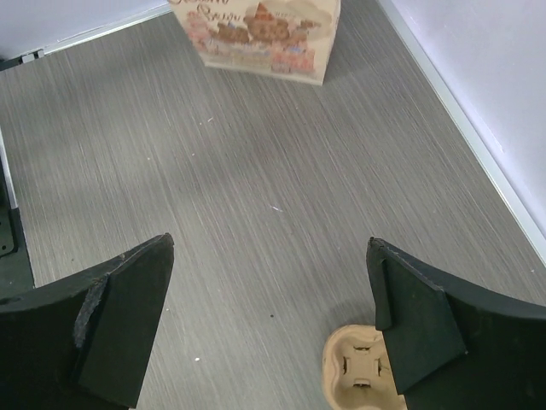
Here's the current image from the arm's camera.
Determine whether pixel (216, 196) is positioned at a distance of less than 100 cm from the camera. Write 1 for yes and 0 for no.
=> 1
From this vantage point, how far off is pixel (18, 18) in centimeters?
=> ~59.6 cm
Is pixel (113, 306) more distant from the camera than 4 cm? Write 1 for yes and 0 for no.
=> 1
